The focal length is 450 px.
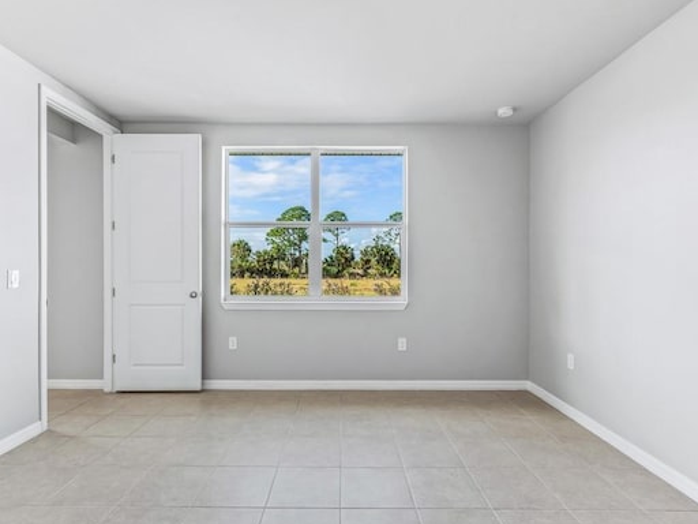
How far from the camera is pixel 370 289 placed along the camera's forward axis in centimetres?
443

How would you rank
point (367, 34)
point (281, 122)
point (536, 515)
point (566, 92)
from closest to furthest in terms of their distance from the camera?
point (536, 515) < point (367, 34) < point (566, 92) < point (281, 122)

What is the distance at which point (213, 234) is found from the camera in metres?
4.29

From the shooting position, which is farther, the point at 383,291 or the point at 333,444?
the point at 383,291

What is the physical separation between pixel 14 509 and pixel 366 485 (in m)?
1.71

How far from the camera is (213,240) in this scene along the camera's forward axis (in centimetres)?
428

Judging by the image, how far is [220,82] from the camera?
3.33m

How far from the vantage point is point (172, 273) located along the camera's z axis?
415 cm

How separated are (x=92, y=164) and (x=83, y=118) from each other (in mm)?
782

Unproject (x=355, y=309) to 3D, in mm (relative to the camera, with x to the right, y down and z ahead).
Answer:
(57, 448, 4320)

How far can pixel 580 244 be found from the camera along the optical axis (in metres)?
3.47

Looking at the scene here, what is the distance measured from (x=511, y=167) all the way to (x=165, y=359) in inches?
147

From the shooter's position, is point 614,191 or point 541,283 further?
point 541,283

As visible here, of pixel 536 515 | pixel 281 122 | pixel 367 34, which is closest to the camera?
pixel 536 515

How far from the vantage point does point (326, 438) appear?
305 cm

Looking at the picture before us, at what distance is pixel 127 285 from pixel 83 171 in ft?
3.94

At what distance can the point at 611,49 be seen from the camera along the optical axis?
287cm

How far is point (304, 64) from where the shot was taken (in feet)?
9.98

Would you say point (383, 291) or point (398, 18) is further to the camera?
point (383, 291)

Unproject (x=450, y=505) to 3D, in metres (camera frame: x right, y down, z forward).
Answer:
(0.49, 1.18, 2.21)

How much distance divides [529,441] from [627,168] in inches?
73.5

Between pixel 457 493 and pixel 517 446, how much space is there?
0.82m

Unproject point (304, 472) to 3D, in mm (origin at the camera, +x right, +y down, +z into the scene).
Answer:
(-250, 1185, 2542)
